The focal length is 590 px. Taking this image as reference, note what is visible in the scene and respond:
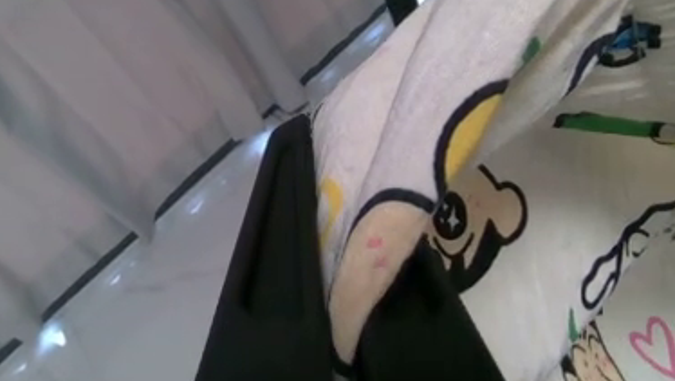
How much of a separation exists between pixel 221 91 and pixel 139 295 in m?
0.564

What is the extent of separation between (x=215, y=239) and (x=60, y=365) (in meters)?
0.493

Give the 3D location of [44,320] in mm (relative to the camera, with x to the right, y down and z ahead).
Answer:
(-766, 342, 1469)

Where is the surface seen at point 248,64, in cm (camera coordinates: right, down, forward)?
(-23.6, -33.4, 150.9)

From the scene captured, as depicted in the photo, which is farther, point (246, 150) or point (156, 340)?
point (246, 150)

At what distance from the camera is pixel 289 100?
63.29 inches

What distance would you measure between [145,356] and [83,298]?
0.297m

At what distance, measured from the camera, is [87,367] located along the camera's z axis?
137.3cm

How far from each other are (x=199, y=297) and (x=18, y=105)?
60.7 centimetres

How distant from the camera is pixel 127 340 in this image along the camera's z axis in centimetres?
138.1

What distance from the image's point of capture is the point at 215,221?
59.66 inches

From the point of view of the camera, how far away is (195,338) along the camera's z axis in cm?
131.2

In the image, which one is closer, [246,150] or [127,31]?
[127,31]

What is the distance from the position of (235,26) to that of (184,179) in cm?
45.2

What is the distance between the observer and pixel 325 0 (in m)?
1.633

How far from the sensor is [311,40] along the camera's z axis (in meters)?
1.665

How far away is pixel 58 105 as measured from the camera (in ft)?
4.264

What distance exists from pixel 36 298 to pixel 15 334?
0.332 feet

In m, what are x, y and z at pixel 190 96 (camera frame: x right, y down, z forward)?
(-0.394, -0.252, 1.522)

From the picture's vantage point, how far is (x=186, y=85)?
1497 mm
